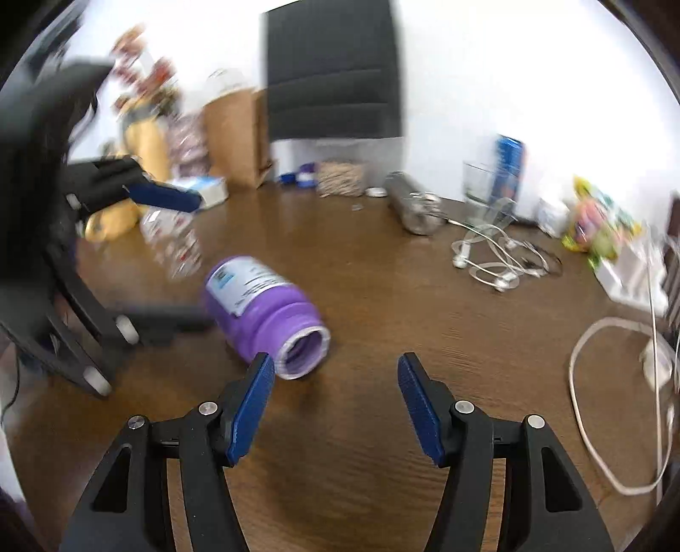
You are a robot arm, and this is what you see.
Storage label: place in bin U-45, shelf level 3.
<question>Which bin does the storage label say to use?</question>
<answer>The label says to use bin U-45.</answer>
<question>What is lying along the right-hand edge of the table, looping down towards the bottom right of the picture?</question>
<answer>A white cable</answer>
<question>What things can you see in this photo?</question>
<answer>There is a purple container, a metal cylinder, white cables, a brown paper bag, a drinking glass and a dark chair around a brown table, along with black and blue gripper parts.</answer>
<question>How long would a straight line from the brown paper bag @ x=234, y=136 to the steel flask @ x=415, y=210 be? Reply in plain English.</question>
<answer>Just about 0.489 meters.</answer>
<question>For this image, determine the depth of the bottle @ x=259, y=306. Reply in plain English.</question>
<answer>The bottle @ x=259, y=306 sits about 0.153 meters away.</answer>
<question>What's the length of the vector from the bottle @ x=259, y=306 to pixel x=177, y=392? Reply in plain English.</question>
<answer>0.108 meters</answer>
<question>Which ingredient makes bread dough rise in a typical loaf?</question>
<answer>Yeast</answer>
<question>What depth would a depth sensor at the camera report for the brown paper bag @ x=234, y=136? Reply in plain English.</question>
<answer>About 0.532 meters from the camera.</answer>
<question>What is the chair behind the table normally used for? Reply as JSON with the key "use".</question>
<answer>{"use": "sitting on"}</answer>
